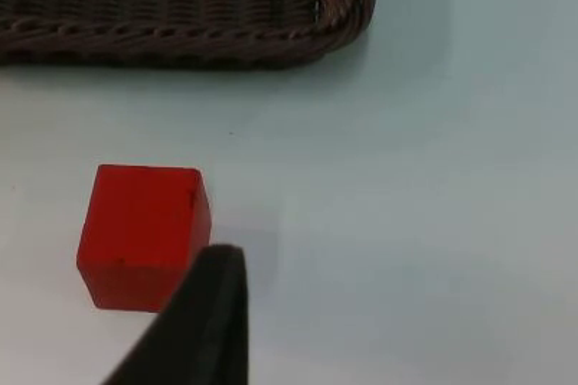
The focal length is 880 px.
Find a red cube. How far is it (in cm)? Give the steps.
Position in the image: (147, 222)
Edges: (139, 311), (148, 168)
Size in the image = √((148 - 139)² + (311 - 168)²) = 143 px
Actual size ≈ 6.6 cm
Distance = focal length · actual size / size in the image = 880 · 6.6 / 143 = 40.6 cm
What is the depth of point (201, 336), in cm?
8.9
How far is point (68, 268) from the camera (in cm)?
42.6
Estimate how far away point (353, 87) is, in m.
0.489
